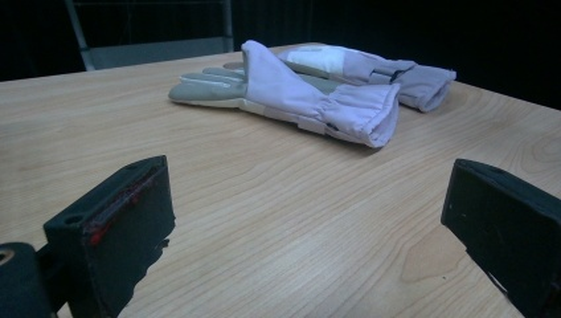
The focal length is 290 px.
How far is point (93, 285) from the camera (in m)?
0.06
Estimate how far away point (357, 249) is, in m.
0.16
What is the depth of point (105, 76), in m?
0.41
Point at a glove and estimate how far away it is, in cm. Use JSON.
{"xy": [342, 64], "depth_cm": 37.9}
